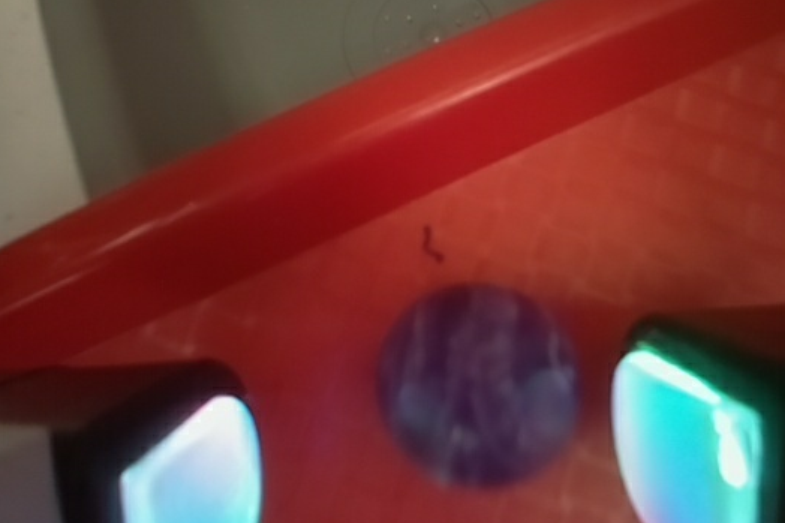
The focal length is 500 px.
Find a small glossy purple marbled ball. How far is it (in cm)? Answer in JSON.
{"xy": [475, 370], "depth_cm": 5.7}
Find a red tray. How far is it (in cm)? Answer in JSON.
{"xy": [701, 128], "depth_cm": 8.4}
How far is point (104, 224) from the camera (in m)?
0.067
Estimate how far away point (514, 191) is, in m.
0.081
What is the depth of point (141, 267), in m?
0.069
